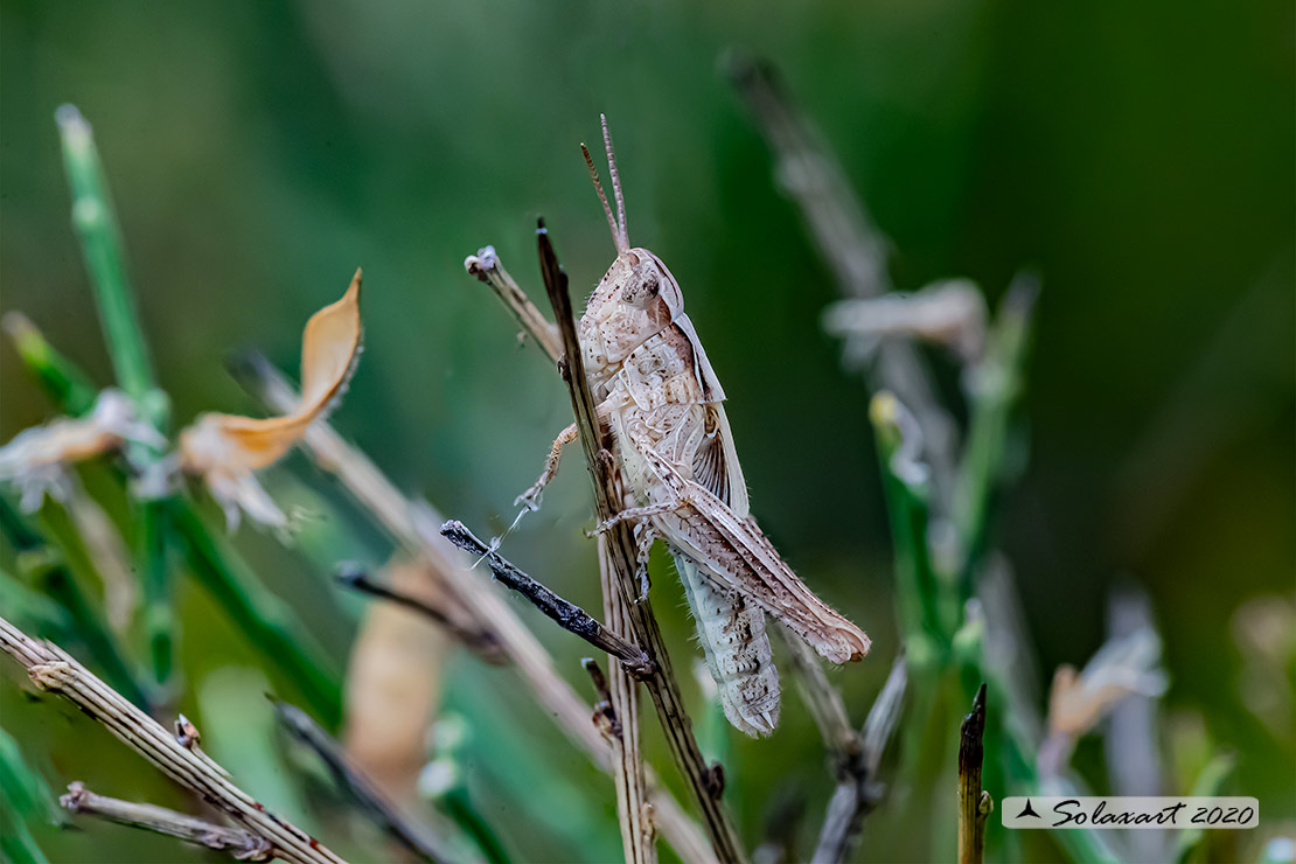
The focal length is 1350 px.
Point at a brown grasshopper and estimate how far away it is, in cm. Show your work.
Position in the image: (690, 475)
Opposite edges: (580, 150), (773, 730)
Apparent size = √((773 - 580)² + (730 - 150)²) = 611 px
True size ≈ 2.2 cm
Depth = focal length × true size / apparent size = 1350 × 2.2 / 611 = 4.9 cm
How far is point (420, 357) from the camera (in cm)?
6.8
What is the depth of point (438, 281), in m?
0.071
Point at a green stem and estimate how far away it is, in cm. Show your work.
Position in the image: (120, 354)
Opposite edges: (70, 105), (167, 676)
Apparent size = √((167 - 70)² + (676 - 105)²) = 579 px
True size ≈ 2.1 cm
Depth = focal length × true size / apparent size = 1350 × 2.1 / 579 = 4.9 cm
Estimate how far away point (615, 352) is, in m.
0.048
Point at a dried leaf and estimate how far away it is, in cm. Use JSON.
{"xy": [276, 436], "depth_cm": 4.6}
